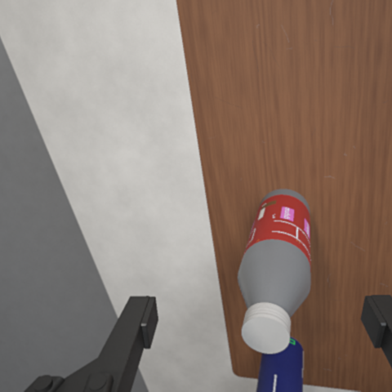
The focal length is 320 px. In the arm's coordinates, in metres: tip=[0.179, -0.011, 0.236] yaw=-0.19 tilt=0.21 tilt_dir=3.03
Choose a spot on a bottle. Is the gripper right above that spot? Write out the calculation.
Bottle: pixel (275, 270)
Spot straight below the gripper: (289, 150)
Gap right in the image ≈ 0.001 m
Gap up in the image ≈ -0.049 m
Image right, in the arm's axes = (cos(yaw), sin(yaw)) = (cos(-0.19), sin(-0.19)) = (0.982, -0.189)
Image up, in the arm's axes = (-sin(yaw), cos(yaw)) = (0.189, 0.982)
Move = gap right × image right + gap up × image up = 0.001 × (0.982, -0.189) + (-0.049) × (0.189, 0.982) = (-0.008, -0.048) m
Goal = tip + move = (0.179, -0.011) + (-0.008, -0.048) = (0.171, -0.059) m
Length of the move = √((-0.008)² + (-0.048)²) = 0.049 m
Lined up (within 0.02 m)? 0.049 ≥ 0.02, so no
